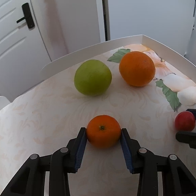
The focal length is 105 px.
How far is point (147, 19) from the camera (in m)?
0.27
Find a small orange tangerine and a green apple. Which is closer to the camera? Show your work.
Small orange tangerine: at (103, 131), depth ~ 10.1 cm
Green apple: at (92, 77), depth ~ 13.2 cm
Depths: 10.1 < 13.2
Closer: small orange tangerine
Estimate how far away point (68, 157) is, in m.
0.07
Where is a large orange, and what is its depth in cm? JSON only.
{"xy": [137, 68], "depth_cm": 13.6}
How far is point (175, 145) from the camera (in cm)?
10.7
